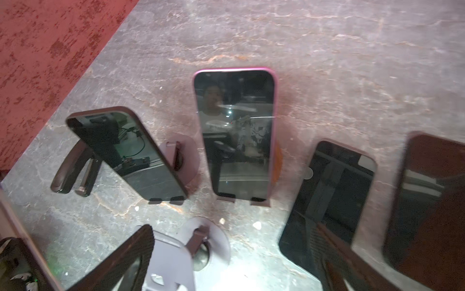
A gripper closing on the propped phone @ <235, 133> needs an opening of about 7.1 cm.
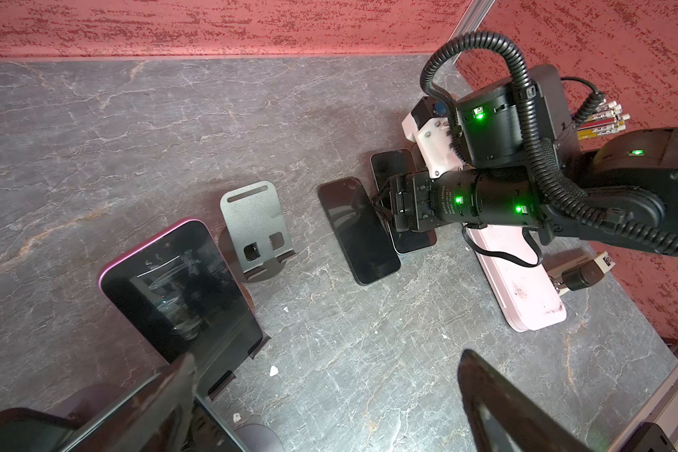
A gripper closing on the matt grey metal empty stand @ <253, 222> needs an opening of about 5.6 cm.
